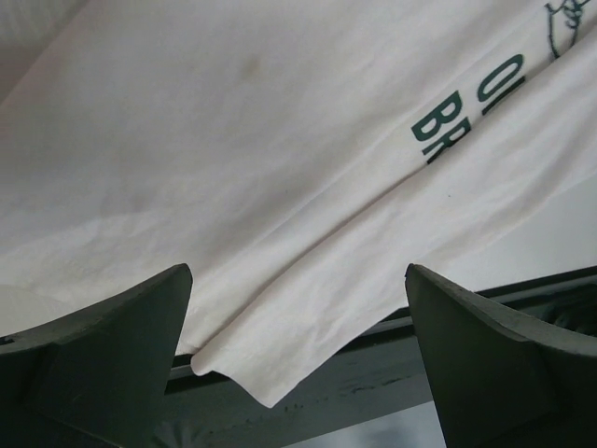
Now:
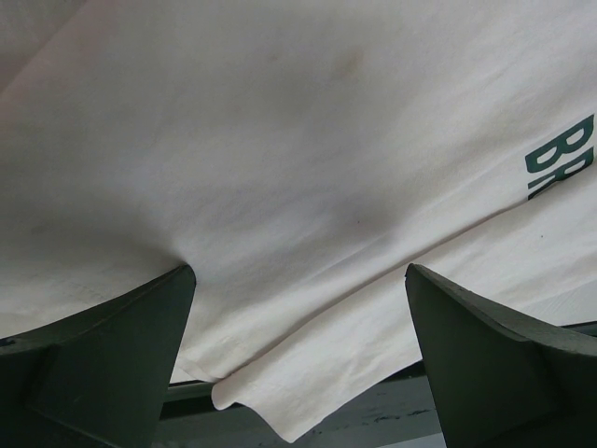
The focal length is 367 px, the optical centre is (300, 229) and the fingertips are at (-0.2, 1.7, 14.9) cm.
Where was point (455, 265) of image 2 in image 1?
[380, 226]
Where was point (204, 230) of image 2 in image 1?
[163, 207]
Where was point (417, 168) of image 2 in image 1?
[324, 143]
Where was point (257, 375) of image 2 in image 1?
[229, 344]
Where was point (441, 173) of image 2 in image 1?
[345, 145]
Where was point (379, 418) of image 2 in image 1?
[355, 389]
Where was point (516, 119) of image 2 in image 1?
[393, 98]
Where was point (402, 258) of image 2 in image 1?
[333, 223]
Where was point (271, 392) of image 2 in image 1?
[245, 360]
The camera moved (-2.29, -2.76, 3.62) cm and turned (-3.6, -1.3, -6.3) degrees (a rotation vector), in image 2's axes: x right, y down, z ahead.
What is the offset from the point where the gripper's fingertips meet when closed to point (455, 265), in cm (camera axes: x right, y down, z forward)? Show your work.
Same point in image 1: (380, 226)
Lens distortion: small
With the camera's turn undone = (380, 226) rotated by (3.6, 1.3, 6.3) degrees = (390, 212)
Disparity in x = 390 − 455 = -65 px
Pixels from centre = 390 − 300 = 90 px
Depth = (focal length × move right − pixels from centre × move ahead) / disparity = (367 × (-2.29) − 90 × 3.62) / (-65) = (-840.43 − 325.8) / (-65) = -1166.23 / (-65) = 17.9 cm
Right of the camera = (x − centre x) × depth / focal length = (455 − 300) × 17.9 / 367 = 7.6 cm
Down from the camera = (y − centre y) × depth / focal length = (265 − 229) × 17.9 / 367 = 1.8 cm
From the fingertips = (right, down, depth) − fingertips = (7.6, 1.8, 17.9) − (-0.2, 1.7, 14.9) = (7.8, 0.1, 3.0) cm
Between the fingers? no
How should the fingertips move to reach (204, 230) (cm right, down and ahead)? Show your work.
Same point in image 1: (163, 207)
Lens distortion: small
With the camera's turn undone = (163, 207) rotated by (3.6, 1.3, 6.3) degrees = (176, 170)
Disparity in y = 170 − 230 = -60 px
Pixels from centre = 170 − 229 = -59 px
Depth = (focal length × move down − pixels from centre × move ahead) / disparity = (367 × (-2.76) − (-59) × 3.62) / (-60) = (-1012.92 − (-213.58)) / (-60) = -799.34 / (-60) = 13.3 cm
Right of the camera = (x − centre x) × depth / focal length = (204 − 300) × 13.3 / 367 = -3.5 cm
Down from the camera = (y − centre y) × depth / focal length = (230 − 229) × 13.3 / 367 = 0.0 cm
From the fingertips = (right, down, depth) − fingertips = (-3.5, 0.0, 13.3) − (-0.2, 1.7, 14.9) = (-3.3, -1.7, -1.6) cm
Between the fingers? no
